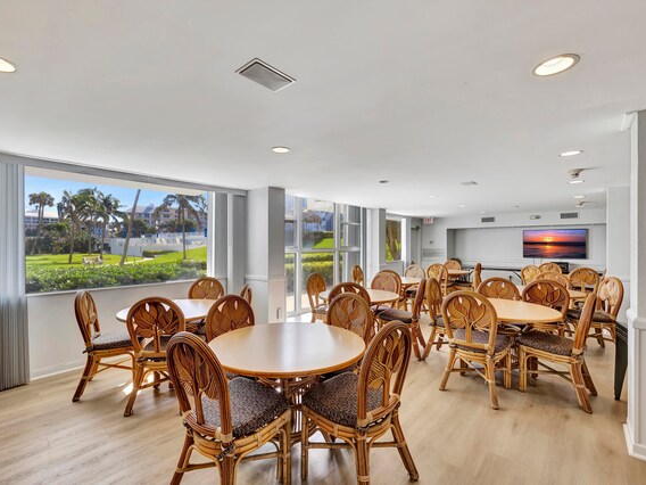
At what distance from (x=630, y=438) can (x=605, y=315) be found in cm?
223

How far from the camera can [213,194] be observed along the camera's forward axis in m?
5.00

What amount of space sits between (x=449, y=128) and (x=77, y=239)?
419 centimetres

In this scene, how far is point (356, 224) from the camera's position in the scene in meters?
7.65

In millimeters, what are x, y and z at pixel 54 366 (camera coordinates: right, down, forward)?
(-2911, 1335, 3371)

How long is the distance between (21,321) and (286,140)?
3190 mm

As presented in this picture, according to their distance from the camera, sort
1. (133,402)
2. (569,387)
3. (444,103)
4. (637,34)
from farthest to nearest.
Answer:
1. (569,387)
2. (133,402)
3. (444,103)
4. (637,34)

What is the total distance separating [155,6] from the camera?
1102mm

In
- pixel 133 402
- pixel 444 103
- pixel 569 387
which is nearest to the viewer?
pixel 444 103

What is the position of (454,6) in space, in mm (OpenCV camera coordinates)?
(462, -831, 1108)

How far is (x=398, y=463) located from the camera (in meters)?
2.00

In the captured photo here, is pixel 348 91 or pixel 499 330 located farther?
pixel 499 330

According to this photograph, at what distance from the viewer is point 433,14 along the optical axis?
1.15m

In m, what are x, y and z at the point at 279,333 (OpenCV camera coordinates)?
(-0.33, 0.68, 2.35)

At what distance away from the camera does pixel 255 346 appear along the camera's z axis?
2.00m

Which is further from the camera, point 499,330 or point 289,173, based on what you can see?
point 289,173

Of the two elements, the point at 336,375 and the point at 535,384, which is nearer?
the point at 336,375

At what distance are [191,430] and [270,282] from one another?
3227 millimetres

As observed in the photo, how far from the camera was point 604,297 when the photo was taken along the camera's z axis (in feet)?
13.5

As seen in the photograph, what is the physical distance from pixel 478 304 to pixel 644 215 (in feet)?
4.10

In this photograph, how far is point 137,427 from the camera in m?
2.38

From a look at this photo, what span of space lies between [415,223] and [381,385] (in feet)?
30.2

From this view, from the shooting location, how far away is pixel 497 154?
3030 millimetres
